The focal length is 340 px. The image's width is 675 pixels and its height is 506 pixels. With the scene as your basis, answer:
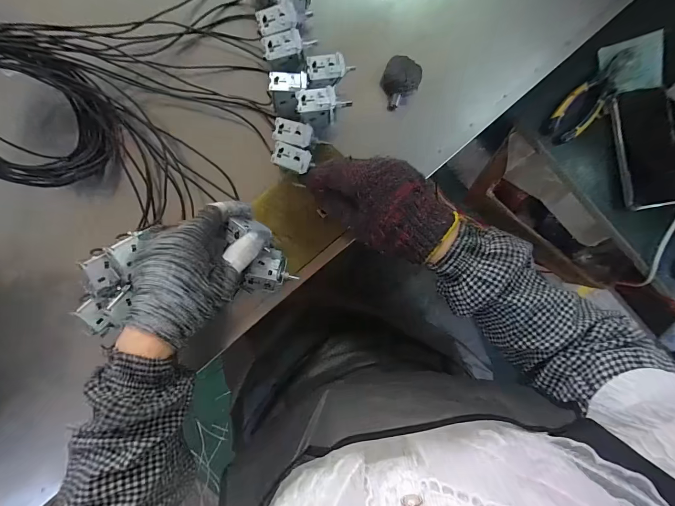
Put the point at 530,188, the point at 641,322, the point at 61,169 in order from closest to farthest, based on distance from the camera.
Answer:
the point at 61,169 → the point at 530,188 → the point at 641,322

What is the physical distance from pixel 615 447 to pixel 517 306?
126mm

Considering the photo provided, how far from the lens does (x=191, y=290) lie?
28.8 cm

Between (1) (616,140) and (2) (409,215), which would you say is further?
(1) (616,140)

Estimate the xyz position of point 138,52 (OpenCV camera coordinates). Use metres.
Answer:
(-0.216, -0.218, 0.370)

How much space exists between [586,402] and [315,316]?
31.9 cm

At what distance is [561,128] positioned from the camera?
0.473 meters

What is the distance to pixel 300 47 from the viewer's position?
34.8 cm

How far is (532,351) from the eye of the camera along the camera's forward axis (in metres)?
0.305

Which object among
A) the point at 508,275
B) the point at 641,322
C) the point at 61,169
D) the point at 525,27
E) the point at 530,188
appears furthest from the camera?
the point at 641,322

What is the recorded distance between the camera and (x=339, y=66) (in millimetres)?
352

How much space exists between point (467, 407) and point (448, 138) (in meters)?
0.315

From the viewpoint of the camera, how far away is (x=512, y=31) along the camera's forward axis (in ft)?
1.448

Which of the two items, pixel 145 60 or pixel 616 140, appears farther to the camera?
pixel 616 140

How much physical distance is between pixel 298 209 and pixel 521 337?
270 mm

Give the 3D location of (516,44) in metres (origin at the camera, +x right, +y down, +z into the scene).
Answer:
(0.229, -0.267, 0.438)

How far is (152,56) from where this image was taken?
1.236 ft

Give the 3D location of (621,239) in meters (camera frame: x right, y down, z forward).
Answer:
(0.428, -0.021, 0.514)

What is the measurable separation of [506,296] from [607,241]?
0.361 metres

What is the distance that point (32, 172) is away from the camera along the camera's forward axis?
349mm

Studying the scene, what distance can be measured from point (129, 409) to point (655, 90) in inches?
30.09

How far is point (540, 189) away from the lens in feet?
1.890

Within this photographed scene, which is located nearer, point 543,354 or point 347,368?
point 543,354
